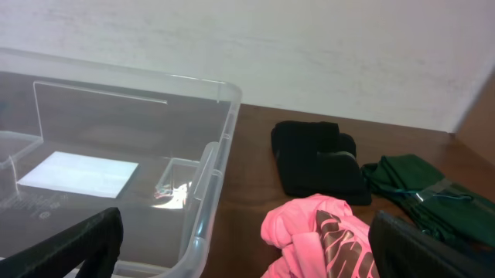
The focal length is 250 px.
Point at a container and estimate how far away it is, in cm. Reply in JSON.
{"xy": [143, 122], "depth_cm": 36.2}
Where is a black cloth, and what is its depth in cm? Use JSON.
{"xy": [313, 150], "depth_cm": 40.1}
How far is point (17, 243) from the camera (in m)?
0.243
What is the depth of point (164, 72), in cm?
57.6
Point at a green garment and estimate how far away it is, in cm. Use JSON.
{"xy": [451, 212], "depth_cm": 31.2}
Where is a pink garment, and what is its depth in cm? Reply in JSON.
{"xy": [291, 228], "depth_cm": 25.6}
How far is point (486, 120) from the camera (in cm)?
56.1
